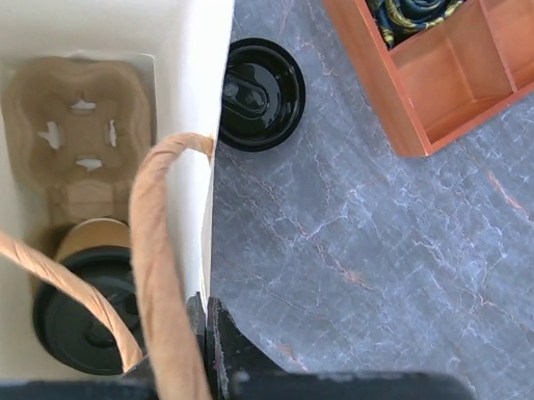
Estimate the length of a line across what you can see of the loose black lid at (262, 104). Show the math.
True size ≈ 8.8 cm
Edge pixels: (259, 151), (268, 40)
Apparent size = √((268 − 259)² + (151 − 40)²) = 111 px
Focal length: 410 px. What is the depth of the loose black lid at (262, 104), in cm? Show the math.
Distance from the camera = focal length × true size / apparent size = 410 × 8.8 / 111 = 32.5 cm
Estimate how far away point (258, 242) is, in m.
0.386
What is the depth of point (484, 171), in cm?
39.6
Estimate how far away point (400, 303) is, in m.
0.416
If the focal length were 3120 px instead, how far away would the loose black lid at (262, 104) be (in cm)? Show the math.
Distance from the camera = focal length × true size / apparent size = 3120 × 8.8 / 111 = 247.4 cm
